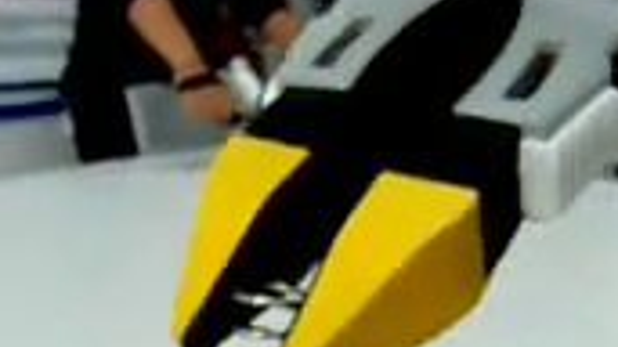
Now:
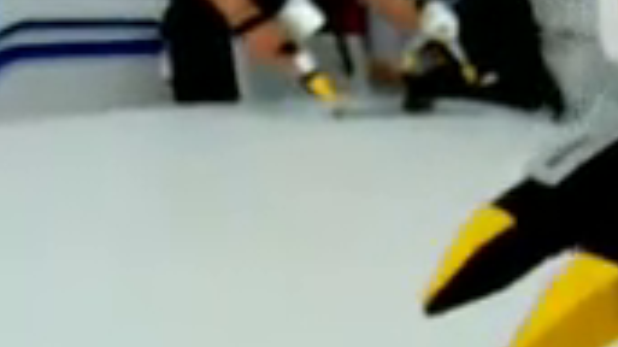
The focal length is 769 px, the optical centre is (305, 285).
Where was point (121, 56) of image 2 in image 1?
[21, 119]
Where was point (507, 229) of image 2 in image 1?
moved
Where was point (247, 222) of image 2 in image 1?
[149, 276]
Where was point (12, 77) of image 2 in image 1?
out of view
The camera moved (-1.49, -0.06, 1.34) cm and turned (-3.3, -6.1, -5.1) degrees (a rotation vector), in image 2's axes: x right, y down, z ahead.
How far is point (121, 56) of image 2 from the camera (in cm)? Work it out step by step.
In image 1: (21, 119)
Lens distortion: too large to triangulate
Depth by eye ~ 256.1 cm
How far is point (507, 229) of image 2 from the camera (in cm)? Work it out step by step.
In image 1: it moved, so can't triangulate
Depth by eye ~ 27.5 cm
